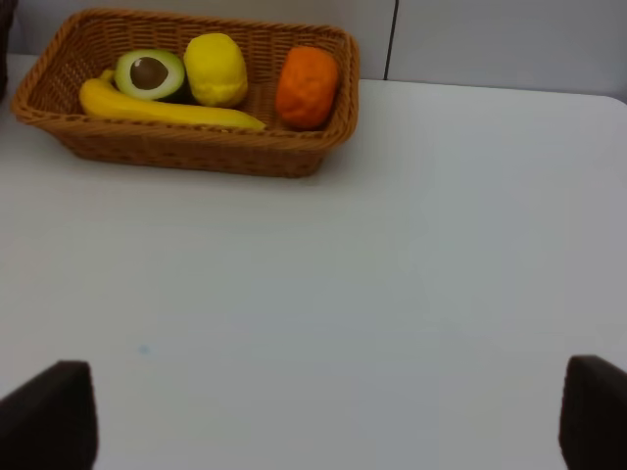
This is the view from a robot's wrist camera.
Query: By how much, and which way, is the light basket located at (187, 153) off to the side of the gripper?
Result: The lateral move that lines the hand up with the light basket located at (187, 153) is 115 mm to the left.
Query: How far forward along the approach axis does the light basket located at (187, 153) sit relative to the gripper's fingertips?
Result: In the pointing direction, the distance still to close between the jaws and the light basket located at (187, 153) is 418 mm.
